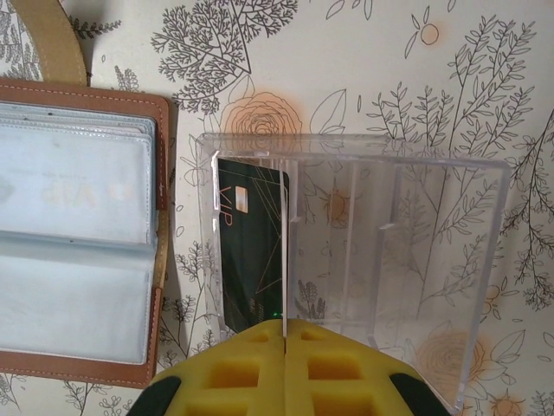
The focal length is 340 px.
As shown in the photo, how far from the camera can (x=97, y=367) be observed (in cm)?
18.3

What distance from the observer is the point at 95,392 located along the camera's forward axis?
0.22 metres

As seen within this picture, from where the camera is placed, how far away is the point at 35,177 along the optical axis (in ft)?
0.54

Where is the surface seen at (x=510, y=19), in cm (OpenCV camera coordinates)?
(10.3, -8.4, 14.9)

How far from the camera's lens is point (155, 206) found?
17.3 centimetres

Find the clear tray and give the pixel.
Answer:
(433, 260)

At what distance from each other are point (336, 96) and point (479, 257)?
0.384 feet

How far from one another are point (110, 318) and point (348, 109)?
165 mm

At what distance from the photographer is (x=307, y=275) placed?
0.19 metres

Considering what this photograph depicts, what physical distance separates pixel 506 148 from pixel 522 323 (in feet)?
0.34

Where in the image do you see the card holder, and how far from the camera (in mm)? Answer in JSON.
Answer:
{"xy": [77, 225], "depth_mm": 171}

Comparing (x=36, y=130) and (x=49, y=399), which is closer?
(x=36, y=130)

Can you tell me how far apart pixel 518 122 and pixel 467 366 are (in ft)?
0.47

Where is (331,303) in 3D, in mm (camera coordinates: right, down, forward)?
(29, 55, 193)

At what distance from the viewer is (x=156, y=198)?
175 millimetres

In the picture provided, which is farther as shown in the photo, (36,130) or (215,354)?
(36,130)

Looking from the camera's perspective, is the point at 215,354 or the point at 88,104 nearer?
the point at 215,354

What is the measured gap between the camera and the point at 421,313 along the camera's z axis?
0.636 ft

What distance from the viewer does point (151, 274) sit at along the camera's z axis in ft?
0.58
